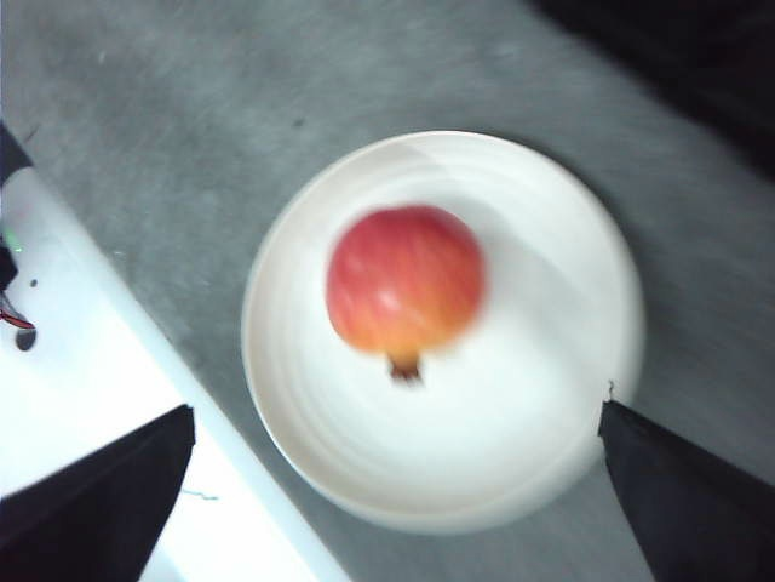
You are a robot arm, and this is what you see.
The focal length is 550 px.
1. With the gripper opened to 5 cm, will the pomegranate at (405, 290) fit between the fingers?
No
